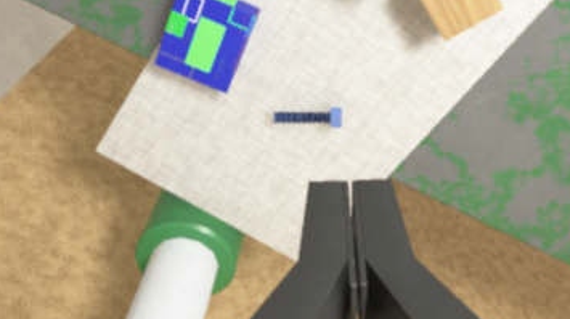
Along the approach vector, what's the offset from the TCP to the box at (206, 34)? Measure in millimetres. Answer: 304
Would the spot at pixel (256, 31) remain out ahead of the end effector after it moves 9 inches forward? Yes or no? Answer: yes
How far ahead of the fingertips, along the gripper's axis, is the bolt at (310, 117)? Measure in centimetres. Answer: 30.5
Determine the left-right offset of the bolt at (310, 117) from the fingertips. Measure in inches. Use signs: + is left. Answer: +0.4
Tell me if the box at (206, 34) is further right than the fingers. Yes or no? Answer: no
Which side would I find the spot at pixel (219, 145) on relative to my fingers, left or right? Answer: left
